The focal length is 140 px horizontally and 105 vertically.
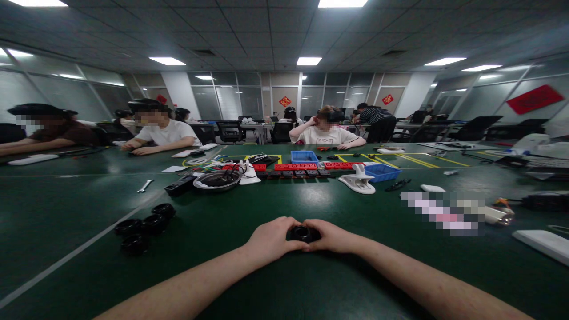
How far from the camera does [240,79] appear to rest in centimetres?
478.3

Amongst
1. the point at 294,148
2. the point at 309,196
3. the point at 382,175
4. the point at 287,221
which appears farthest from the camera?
the point at 294,148

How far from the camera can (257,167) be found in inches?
24.80

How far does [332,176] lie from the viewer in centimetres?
61.7

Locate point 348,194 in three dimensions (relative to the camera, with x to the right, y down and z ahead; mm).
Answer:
(230, 149, 484)

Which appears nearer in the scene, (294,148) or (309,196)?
(309,196)

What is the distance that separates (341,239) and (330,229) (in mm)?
29

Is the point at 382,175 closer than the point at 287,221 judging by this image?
No

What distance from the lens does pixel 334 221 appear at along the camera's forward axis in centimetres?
37.0

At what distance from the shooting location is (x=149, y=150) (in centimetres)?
96.5

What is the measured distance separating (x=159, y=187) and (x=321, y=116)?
124.5cm

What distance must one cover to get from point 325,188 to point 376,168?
1.039 ft

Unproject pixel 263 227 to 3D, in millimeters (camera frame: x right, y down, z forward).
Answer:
(-36, 165, 265)

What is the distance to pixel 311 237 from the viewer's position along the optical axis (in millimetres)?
280

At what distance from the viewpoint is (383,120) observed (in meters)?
2.984

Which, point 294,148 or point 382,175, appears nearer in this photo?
point 382,175

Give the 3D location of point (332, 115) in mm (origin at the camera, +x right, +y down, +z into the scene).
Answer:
(404, -494, 1108)

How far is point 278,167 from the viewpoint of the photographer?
2.081 feet

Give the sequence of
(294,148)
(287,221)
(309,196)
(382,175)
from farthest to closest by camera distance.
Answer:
(294,148)
(382,175)
(309,196)
(287,221)

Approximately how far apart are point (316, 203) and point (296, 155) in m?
0.468

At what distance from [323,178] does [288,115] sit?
82.03 inches

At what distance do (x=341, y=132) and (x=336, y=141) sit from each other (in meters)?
0.109

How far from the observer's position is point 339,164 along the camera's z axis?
0.647m
